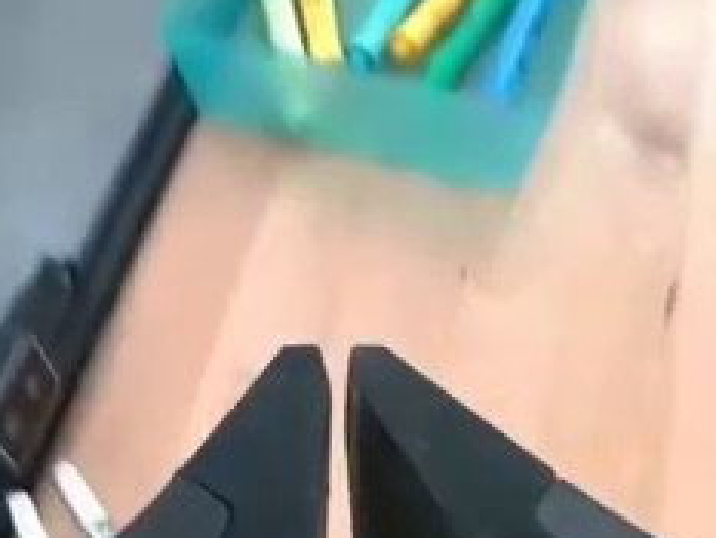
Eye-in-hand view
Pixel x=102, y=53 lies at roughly 66.6 inches from the camera.
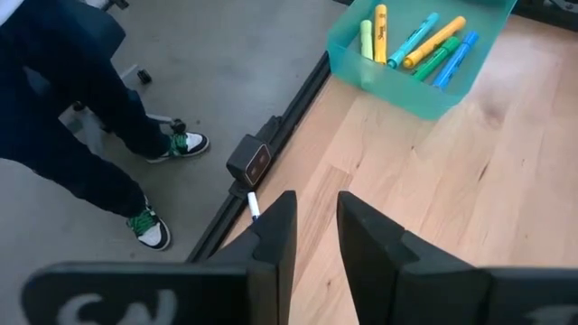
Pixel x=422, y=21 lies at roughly 18.4 inches from the camera.
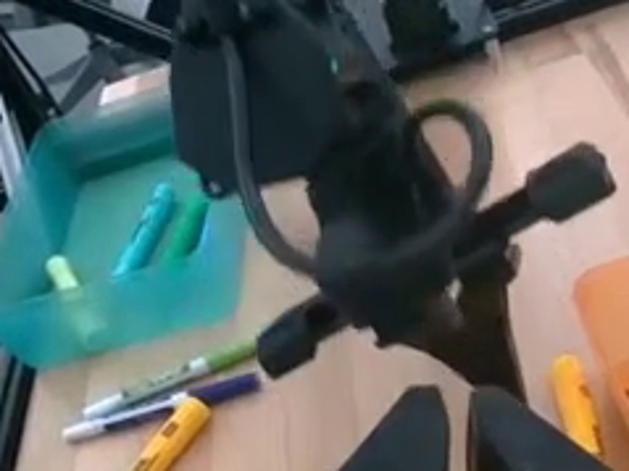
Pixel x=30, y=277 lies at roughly 27.3 inches from the camera.
